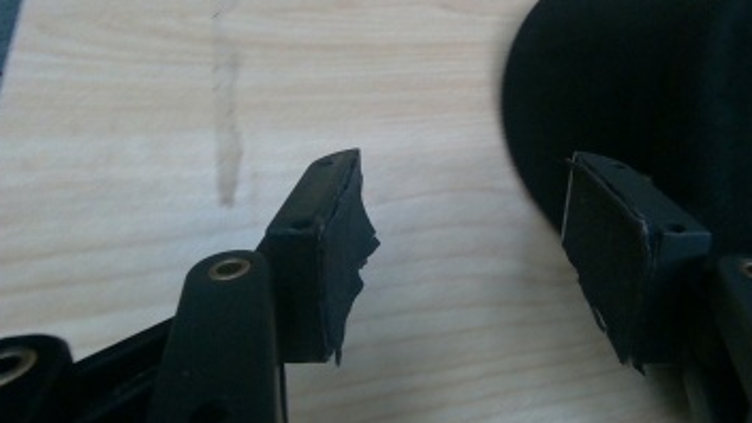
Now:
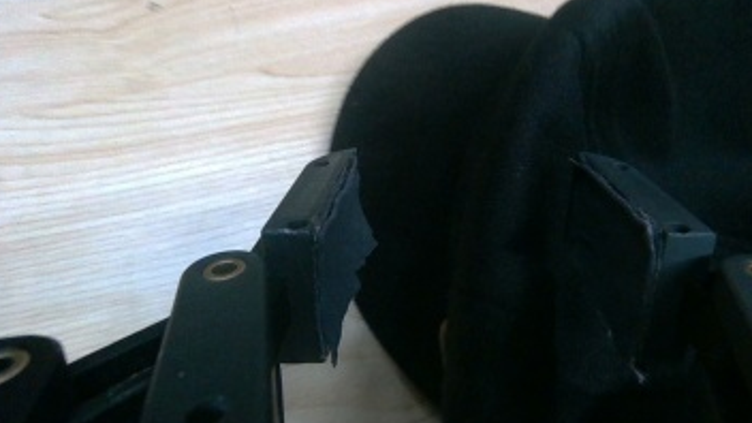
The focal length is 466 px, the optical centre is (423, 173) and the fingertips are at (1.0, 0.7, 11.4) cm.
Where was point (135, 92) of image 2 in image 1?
[342, 8]
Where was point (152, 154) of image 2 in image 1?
[358, 55]
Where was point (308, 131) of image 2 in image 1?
[482, 55]
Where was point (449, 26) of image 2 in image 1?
out of view
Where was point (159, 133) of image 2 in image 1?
[362, 40]
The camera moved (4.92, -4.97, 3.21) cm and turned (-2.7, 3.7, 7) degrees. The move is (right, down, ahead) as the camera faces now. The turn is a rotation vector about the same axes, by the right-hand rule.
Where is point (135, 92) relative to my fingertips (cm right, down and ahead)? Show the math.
Same point in image 1: (342, 8)
Lens distortion: small
Without the rotation = (342, 8) rotated by (2.7, -3.7, -7) degrees = (287, -6)
Disparity in x = 287 − 135 = 152 px
Pixels from centre = 287 − 423 = -136 px
Depth = (focal length × move right − pixels from centre × move ahead) ÷ disparity = (466 × 4.92 − (-136) × 3.21) ÷ 152 = (2292.72 − (-436.56)) ÷ 152 = 2729.28 ÷ 152 = 18.0 cm
Right of the camera = (x − centre x) × depth ÷ focal length = (135 − 423) × 18.0 ÷ 466 = -11.1 cm
Down from the camera = (y − centre y) × depth ÷ focal length = (92 − 173) × 18.0 ÷ 466 = -3.1 cm
From the fingertips = (right, down, depth) − fingertips = (-11.1, -3.1, 18.0) − (1.0, 0.7, 11.4) = (-12.1, -3.8, 6.6) cm
Would closing now pinch that exact spot? no
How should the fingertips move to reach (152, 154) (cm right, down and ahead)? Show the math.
Same point in image 1: (358, 55)
Lens distortion: small
Without the rotation = (358, 55) rotated by (2.7, -3.7, -7) degrees = (310, 41)
Disparity in x = 310 − 152 = 158 px
Pixels from centre = 310 − 423 = -113 px
Depth = (focal length × move right − pixels from centre × move ahead) ÷ disparity = (466 × 4.92 − (-113) × 3.21) ÷ 158 = (2292.72 − (-362.73)) ÷ 158 = 2655.45 ÷ 158 = 16.8 cm
Right of the camera = (x − centre x) × depth ÷ focal length = (152 − 423) × 16.8 ÷ 466 = -9.8 cm
Down from the camera = (y − centre y) × depth ÷ focal length = (154 − 173) × 16.8 ÷ 466 = -0.7 cm
From the fingertips = (right, down, depth) − fingertips = (-9.8, -0.7, 16.8) − (1.0, 0.7, 11.4) = (-10.8, -1.4, 5.4) cm
Would closing now pinch that exact spot? no
